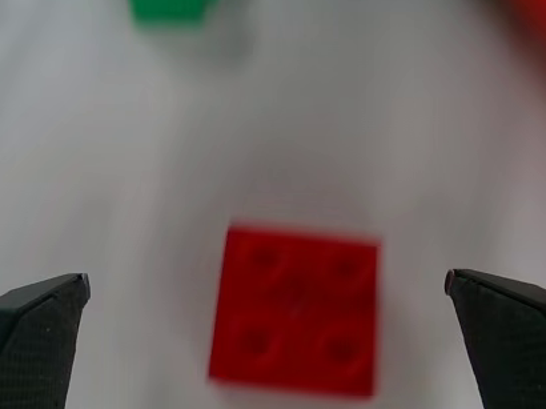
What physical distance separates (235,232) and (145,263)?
0.088ft

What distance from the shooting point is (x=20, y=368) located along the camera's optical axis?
69 mm

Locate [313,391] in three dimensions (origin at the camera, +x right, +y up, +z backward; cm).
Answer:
(0.8, -3.6, -10.1)

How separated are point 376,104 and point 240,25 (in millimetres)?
45

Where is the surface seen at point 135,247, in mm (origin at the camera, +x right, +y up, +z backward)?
(-34, -10, -127)

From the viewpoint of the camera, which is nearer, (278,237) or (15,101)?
(278,237)

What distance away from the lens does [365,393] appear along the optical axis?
0.100 meters

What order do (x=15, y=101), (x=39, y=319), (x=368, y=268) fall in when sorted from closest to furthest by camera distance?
(x=39, y=319) → (x=368, y=268) → (x=15, y=101)

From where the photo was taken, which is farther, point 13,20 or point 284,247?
point 13,20

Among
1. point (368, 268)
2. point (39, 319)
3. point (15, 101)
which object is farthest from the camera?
point (15, 101)

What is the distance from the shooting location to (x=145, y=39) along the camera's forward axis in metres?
0.152

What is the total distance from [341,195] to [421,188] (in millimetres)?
20

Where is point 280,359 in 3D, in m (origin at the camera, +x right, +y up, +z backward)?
(0.001, -0.030, -0.102)

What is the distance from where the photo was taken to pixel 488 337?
89 millimetres

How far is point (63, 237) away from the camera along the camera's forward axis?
0.421 feet

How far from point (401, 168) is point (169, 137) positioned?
61mm

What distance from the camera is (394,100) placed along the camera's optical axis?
0.483ft

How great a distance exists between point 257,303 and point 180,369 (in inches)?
0.97

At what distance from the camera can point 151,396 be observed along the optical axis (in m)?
0.110

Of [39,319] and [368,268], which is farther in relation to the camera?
[368,268]

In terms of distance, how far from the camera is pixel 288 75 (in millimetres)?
150

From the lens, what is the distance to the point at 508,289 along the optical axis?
8.7 centimetres

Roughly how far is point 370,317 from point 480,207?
0.049m
